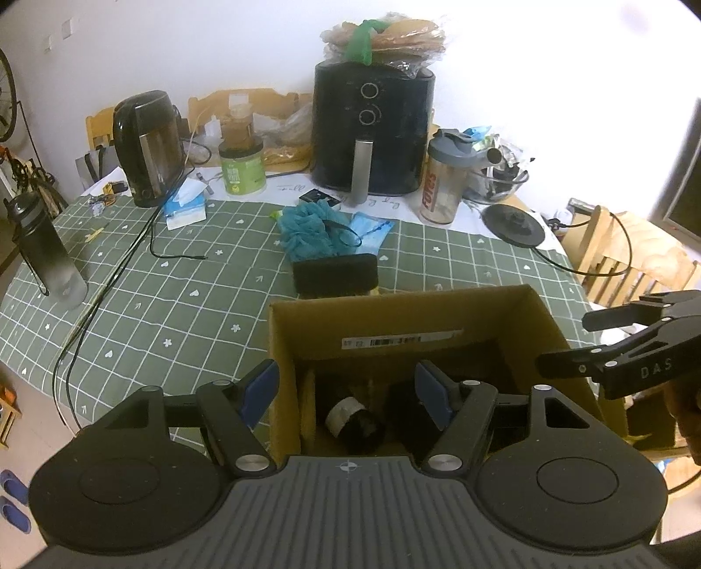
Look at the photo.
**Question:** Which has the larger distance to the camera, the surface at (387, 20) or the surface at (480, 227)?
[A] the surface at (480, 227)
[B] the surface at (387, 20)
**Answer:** A

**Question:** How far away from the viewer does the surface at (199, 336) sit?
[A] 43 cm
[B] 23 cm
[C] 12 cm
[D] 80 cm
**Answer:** A

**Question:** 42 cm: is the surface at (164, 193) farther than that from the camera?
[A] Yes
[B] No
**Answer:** A

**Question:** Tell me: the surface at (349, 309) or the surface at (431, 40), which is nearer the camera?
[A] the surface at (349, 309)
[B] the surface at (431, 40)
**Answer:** A

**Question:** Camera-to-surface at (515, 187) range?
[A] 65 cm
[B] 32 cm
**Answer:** A

